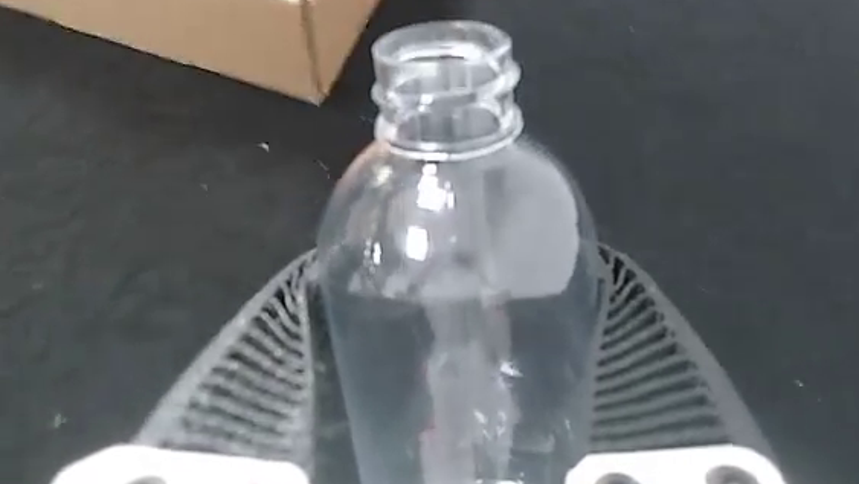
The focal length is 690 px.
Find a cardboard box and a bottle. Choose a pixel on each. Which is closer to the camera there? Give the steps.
Cardboard box: at (272, 12), depth ≈ 20.3 cm
Bottle: at (460, 260), depth ≈ 12.2 cm
Depths: 12.2 < 20.3
Closer to the camera: bottle
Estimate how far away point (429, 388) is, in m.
0.125
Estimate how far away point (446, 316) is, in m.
0.122
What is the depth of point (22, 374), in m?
0.188
